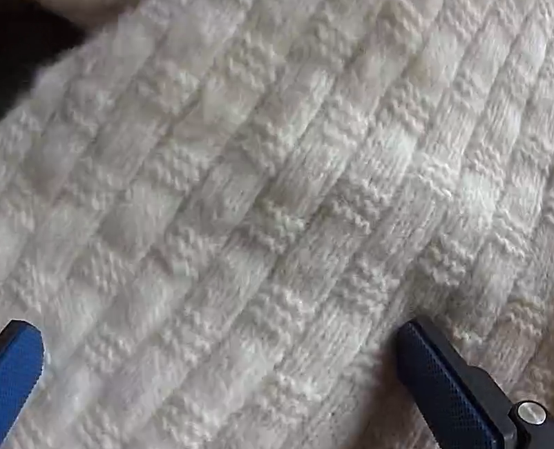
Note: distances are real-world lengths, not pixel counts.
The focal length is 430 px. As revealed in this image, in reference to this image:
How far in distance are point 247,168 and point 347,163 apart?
0.030 metres

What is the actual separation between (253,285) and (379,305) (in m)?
0.037

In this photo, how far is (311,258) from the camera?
0.397ft

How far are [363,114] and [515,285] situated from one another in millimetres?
71

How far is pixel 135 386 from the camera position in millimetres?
117

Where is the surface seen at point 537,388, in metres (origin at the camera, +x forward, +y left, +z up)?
(0.103, -0.079, -0.050)

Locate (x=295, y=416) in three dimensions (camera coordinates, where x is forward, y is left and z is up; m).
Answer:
(0.113, -0.007, -0.055)

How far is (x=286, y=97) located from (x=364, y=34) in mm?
34

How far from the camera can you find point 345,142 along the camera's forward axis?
0.124m

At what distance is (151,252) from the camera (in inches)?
4.94

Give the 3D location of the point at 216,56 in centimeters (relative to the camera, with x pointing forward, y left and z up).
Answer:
(13.0, 1.9, 5.5)

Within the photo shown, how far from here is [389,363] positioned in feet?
0.375

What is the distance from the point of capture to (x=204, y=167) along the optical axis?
5.03 inches

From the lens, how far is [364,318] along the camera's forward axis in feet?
0.385

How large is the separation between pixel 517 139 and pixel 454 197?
0.107ft

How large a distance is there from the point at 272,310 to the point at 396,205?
4.6cm

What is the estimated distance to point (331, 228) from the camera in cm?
12.2

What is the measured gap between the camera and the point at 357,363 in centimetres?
11.5
